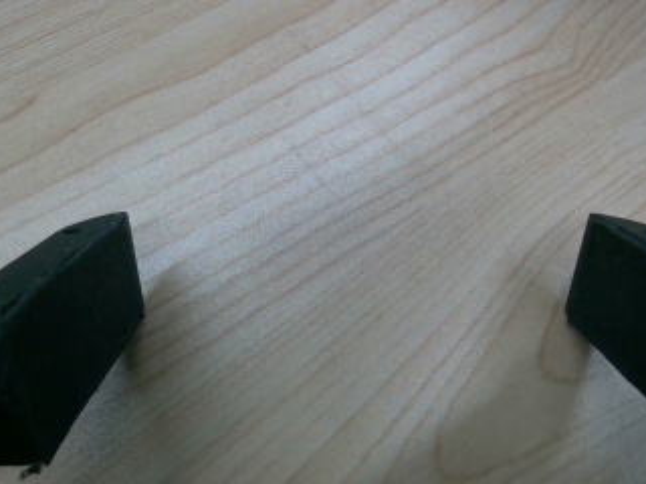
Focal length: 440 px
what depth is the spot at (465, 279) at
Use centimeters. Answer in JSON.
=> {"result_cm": 9.9}
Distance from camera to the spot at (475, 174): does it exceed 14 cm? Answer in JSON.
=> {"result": false}
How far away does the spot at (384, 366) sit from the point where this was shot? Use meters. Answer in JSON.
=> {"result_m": 0.092}
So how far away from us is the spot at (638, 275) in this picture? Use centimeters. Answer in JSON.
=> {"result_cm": 6.9}
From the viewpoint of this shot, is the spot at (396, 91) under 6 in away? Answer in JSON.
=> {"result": true}
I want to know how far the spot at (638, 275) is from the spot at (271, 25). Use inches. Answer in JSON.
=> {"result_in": 4.4}
